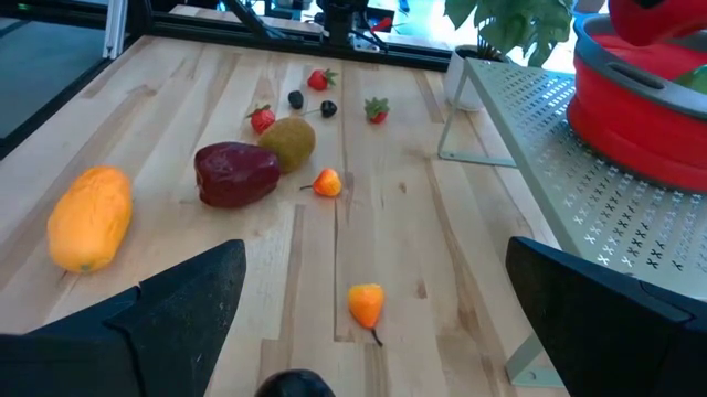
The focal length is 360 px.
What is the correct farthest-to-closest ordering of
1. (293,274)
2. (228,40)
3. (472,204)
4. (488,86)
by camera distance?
(228,40), (472,204), (488,86), (293,274)

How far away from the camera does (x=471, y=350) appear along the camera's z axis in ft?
0.992

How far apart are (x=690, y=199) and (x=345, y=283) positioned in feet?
0.915

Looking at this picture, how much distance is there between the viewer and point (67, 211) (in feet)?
0.957

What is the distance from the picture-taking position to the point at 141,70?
22.23 inches

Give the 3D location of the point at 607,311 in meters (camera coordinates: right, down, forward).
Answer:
(0.051, 0.023, 0.072)

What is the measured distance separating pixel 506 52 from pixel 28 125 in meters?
0.604

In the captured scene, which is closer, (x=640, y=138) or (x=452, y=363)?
(x=640, y=138)

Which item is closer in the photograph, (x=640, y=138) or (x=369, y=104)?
(x=640, y=138)

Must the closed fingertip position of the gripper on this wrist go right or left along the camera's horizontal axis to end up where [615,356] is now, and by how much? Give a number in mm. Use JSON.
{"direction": "right", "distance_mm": 41}

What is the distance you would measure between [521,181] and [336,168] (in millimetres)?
255

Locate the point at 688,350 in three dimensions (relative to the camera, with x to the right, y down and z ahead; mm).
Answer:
(53, 25, 57)

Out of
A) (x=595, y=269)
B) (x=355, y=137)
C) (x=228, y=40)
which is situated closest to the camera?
(x=595, y=269)

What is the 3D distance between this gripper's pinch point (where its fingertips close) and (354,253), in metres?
0.255

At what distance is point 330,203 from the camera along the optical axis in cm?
40.6

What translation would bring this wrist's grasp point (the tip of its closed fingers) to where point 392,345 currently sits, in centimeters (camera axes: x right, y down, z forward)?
(2.3, 10.5, 18.7)

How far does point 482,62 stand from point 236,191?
31.3 centimetres

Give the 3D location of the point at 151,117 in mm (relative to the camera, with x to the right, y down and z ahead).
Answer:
(-266, -104, 477)

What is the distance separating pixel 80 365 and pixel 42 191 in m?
0.415

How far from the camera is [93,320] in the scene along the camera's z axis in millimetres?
60

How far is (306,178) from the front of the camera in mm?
432

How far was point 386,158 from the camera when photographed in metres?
0.485

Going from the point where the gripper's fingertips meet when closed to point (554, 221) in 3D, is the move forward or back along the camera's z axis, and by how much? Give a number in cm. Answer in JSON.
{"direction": "forward", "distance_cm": 12.9}

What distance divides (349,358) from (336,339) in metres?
0.019

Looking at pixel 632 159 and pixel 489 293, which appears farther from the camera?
pixel 489 293

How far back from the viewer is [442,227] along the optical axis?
0.403 m

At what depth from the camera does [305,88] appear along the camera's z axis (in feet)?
1.953
